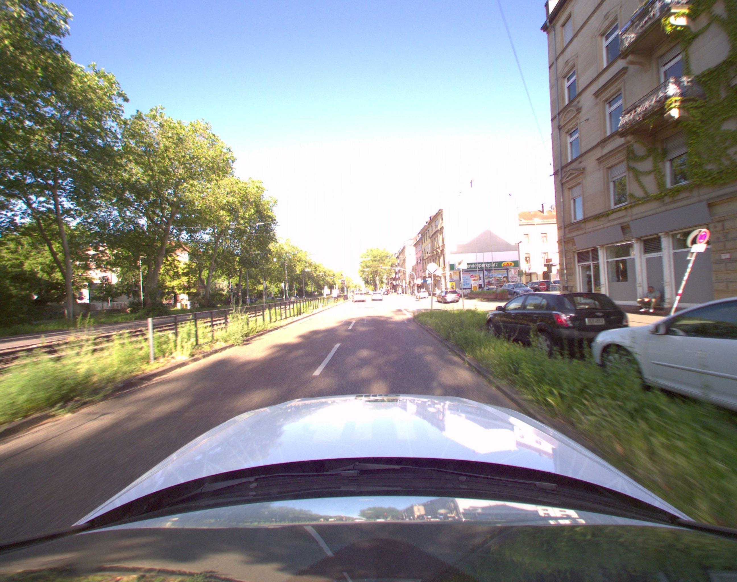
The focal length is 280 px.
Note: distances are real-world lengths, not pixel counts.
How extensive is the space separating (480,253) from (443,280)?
279 inches

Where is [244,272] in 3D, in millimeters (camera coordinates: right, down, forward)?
(-26495, -3372, 56456)

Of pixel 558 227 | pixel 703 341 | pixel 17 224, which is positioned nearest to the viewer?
pixel 703 341

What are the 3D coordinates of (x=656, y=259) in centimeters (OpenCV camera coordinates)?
(1216, -129, 1187)

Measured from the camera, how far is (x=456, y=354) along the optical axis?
6254 millimetres

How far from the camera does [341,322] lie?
13206 millimetres

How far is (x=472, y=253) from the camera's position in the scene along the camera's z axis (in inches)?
1708

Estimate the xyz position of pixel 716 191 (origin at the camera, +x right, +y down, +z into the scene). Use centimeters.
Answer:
(1176, -330, 947)

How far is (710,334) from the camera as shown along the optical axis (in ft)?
10.0

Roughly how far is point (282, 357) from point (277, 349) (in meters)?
0.91

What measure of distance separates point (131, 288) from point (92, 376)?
245 feet

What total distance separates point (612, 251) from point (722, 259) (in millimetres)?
5041

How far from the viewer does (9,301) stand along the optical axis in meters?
16.8

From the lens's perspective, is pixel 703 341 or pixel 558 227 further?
pixel 558 227

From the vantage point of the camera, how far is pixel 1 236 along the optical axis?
19833 millimetres

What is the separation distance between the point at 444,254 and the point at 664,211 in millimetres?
34626

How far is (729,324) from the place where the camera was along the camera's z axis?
297 centimetres

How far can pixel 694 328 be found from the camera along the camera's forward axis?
3.38 metres

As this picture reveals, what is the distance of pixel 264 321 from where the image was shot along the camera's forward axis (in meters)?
11.2

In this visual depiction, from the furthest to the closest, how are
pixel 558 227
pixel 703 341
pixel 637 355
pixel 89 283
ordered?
pixel 89 283 → pixel 558 227 → pixel 637 355 → pixel 703 341

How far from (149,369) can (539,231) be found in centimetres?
5621

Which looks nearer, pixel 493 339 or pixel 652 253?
pixel 493 339

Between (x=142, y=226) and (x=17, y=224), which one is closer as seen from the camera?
(x=17, y=224)
